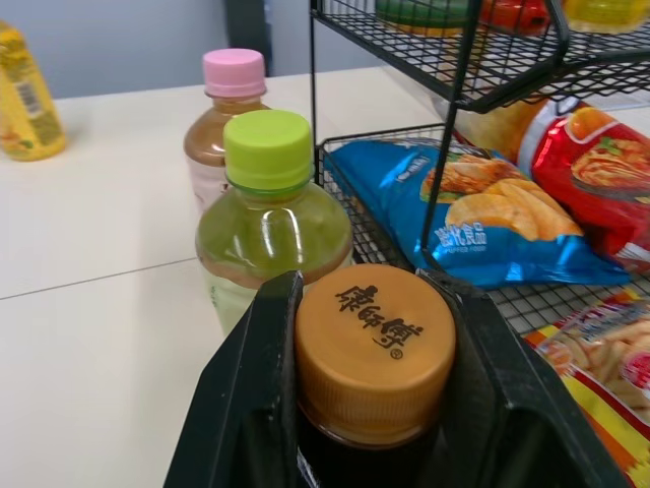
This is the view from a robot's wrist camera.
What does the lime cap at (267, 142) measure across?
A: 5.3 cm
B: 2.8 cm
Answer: B
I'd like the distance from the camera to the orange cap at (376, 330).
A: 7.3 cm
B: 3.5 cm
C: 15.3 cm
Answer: A
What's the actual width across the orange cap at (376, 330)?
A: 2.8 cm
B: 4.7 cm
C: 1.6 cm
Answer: A
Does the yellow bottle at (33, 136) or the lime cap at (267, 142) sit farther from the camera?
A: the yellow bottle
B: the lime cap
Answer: A
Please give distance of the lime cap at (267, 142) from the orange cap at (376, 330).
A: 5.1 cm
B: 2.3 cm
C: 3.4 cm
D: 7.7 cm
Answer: D
